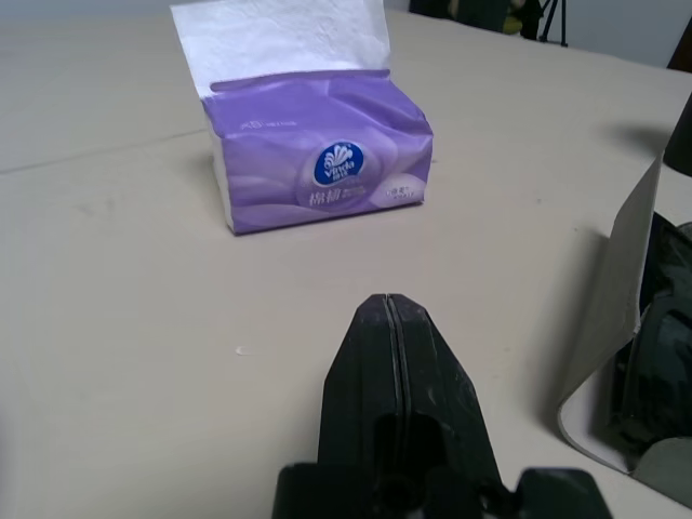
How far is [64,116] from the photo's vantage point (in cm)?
36.8

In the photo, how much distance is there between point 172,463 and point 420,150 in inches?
7.48

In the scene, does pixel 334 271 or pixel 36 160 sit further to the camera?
pixel 36 160

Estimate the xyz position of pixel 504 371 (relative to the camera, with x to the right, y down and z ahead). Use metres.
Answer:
(0.061, 0.043, 0.167)

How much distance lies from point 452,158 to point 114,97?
334 mm

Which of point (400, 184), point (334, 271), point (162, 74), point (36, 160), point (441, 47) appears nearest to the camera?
point (334, 271)

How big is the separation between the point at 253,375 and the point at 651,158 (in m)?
0.355

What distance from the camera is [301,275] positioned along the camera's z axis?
8.22 inches

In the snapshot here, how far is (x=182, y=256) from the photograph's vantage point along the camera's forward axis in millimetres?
217

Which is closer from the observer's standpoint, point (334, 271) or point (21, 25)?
point (334, 271)

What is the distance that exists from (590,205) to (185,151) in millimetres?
288

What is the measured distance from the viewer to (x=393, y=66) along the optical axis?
0.542m

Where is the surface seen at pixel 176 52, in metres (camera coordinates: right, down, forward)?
(-0.236, -0.285, 0.568)

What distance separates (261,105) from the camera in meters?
0.217

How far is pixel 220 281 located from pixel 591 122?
380 mm

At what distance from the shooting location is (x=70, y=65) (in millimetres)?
500

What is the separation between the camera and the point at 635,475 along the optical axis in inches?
5.26

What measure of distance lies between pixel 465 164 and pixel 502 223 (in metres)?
0.080

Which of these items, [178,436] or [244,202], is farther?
[244,202]

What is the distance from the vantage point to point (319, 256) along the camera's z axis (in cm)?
22.1

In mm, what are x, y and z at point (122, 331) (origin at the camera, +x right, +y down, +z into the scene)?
(-96, 29, 176)

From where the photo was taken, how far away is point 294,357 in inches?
6.63

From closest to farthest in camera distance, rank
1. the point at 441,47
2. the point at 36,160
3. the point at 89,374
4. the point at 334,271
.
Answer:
the point at 89,374, the point at 334,271, the point at 36,160, the point at 441,47
